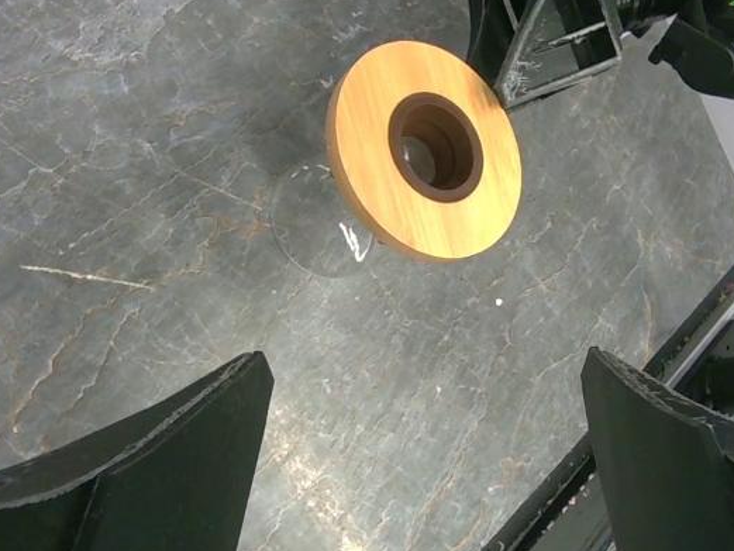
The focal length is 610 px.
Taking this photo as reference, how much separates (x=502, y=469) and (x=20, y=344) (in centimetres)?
34.9

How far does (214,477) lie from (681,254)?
0.675 metres

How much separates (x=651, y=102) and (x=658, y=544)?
706 millimetres

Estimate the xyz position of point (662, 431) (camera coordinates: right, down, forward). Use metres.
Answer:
(0.048, 0.026, 0.094)

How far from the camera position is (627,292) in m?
0.603

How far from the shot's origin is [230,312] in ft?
1.324

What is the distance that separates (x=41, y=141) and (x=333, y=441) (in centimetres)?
25.6

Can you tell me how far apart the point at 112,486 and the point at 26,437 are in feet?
1.002

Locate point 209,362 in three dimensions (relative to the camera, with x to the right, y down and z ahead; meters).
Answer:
(-0.097, 0.055, 0.391)

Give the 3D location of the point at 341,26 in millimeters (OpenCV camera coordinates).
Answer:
(-19, -197, 489)

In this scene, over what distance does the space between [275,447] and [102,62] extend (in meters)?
0.264

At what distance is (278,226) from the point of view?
430 mm

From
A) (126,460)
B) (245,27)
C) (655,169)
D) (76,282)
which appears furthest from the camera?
(655,169)

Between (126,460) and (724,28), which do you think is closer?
(126,460)

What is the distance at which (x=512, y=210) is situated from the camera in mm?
342

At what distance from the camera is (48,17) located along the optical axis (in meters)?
0.385

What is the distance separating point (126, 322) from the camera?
0.373 m

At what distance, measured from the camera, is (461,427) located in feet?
1.553

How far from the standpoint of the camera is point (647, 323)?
2.001 ft

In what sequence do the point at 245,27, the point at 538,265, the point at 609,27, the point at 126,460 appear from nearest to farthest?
1. the point at 126,460
2. the point at 609,27
3. the point at 245,27
4. the point at 538,265

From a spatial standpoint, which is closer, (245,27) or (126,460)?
(126,460)

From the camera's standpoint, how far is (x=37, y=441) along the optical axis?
341 mm

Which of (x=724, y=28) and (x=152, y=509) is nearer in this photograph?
(x=152, y=509)
